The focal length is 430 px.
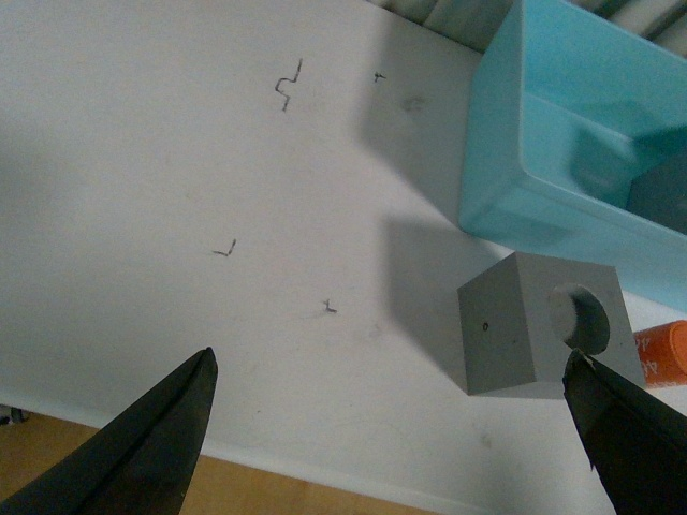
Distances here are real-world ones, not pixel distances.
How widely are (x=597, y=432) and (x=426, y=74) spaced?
0.447 metres

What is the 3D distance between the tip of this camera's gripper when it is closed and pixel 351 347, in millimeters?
223

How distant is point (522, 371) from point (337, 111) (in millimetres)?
281

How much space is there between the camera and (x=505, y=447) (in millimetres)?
325

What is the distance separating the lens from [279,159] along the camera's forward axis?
36.9 centimetres

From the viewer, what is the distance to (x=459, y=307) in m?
0.361

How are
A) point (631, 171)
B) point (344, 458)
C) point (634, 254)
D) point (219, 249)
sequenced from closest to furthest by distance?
point (344, 458), point (219, 249), point (634, 254), point (631, 171)

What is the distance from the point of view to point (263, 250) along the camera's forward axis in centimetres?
33.2

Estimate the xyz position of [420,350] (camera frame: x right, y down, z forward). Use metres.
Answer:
(0.060, 0.068, 0.336)

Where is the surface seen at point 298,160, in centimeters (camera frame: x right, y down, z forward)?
(-3.9, -9.0, 37.4)

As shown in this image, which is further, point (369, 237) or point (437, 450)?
point (369, 237)

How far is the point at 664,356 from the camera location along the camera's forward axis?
0.308 m

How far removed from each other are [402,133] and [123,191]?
0.255m

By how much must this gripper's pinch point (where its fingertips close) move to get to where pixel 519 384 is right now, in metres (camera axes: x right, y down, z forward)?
(0.104, 0.056, 0.172)

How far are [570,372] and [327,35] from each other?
17.35 inches

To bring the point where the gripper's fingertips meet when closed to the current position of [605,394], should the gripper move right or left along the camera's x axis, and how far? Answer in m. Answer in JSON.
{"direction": "right", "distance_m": 0.044}

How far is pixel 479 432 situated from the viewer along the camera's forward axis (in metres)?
0.323

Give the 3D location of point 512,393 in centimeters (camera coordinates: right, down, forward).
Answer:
(12.1, 9.2, 30.5)

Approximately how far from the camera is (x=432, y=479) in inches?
11.81

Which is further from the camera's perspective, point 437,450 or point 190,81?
point 190,81

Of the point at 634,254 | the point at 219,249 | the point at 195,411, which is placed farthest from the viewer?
the point at 634,254

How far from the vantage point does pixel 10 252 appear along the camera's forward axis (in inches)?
11.04

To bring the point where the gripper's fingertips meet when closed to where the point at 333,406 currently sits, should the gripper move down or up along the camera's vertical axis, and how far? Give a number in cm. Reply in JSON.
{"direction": "down", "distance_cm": 7.8}

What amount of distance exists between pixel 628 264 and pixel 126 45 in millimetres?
479

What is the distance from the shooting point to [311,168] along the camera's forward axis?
375 mm

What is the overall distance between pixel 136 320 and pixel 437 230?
0.255 meters

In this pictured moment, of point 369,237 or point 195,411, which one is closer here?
point 195,411
